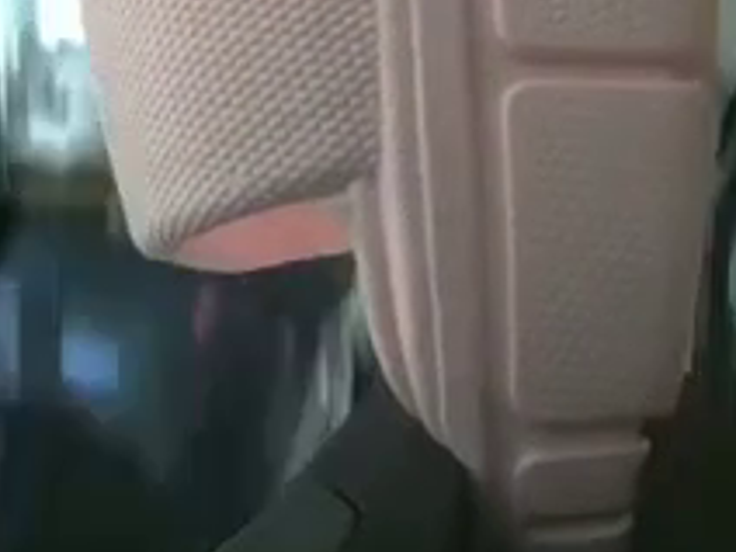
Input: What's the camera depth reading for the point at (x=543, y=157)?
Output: about 0.077 m
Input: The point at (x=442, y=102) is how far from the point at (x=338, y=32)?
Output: about 0.009 m
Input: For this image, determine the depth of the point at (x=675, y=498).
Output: about 0.074 m
